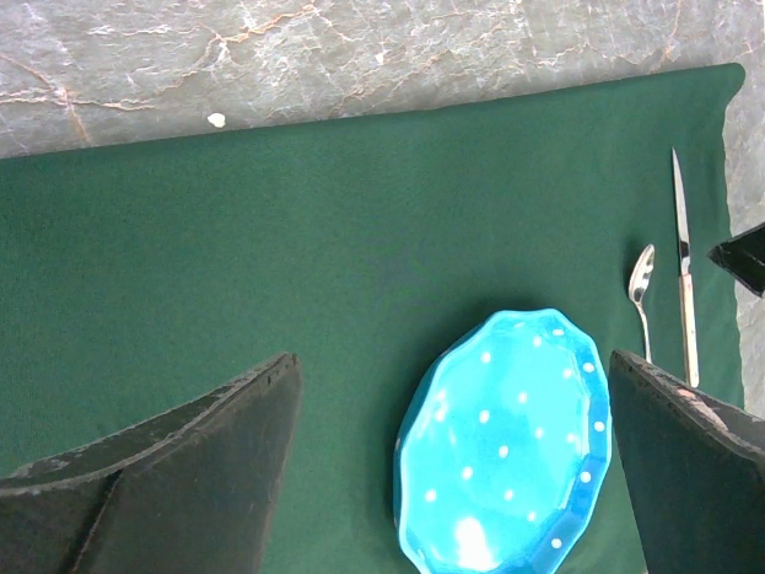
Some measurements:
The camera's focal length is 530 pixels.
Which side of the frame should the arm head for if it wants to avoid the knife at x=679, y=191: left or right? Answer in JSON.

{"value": "left"}

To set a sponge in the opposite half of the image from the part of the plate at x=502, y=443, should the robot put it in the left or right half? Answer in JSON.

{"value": "left"}

